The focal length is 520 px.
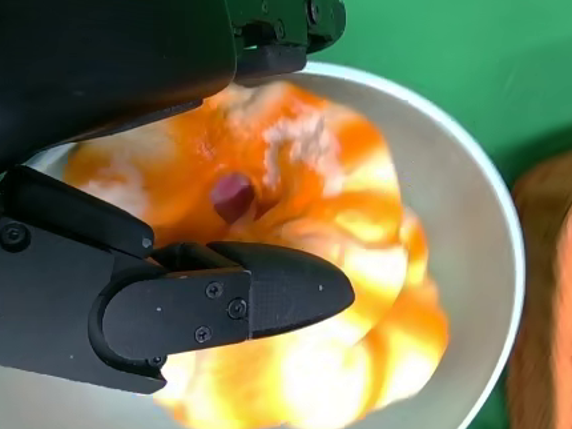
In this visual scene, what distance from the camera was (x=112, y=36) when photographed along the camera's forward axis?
0.076 m

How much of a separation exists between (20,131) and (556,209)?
231 mm

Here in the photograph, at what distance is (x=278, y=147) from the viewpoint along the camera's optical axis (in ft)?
0.572

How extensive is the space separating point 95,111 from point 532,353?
0.300 meters

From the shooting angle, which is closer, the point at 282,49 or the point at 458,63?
the point at 282,49

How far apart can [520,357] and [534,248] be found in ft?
0.300

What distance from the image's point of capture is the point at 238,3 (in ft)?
0.409

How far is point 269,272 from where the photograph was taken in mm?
125

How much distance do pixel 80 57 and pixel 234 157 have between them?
0.341ft

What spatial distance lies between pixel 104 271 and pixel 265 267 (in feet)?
0.126

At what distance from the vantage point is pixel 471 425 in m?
0.362

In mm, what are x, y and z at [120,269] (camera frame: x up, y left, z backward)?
(-12, 35, -107)

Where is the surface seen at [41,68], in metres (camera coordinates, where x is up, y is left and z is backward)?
(0.020, 0.033, -0.068)

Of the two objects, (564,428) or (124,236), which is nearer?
(124,236)

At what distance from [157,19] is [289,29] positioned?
0.068 metres

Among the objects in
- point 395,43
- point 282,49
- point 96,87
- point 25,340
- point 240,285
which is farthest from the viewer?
point 395,43

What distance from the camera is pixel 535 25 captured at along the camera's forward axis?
0.265m

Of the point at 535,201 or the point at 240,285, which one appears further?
the point at 535,201

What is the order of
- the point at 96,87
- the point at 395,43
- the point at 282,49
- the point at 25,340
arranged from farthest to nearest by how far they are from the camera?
the point at 395,43 → the point at 282,49 → the point at 25,340 → the point at 96,87

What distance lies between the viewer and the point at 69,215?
0.109 metres

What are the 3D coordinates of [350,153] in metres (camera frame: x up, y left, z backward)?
(0.020, -0.021, -0.177)

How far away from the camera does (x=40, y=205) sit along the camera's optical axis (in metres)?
0.105

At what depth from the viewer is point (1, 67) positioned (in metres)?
0.064
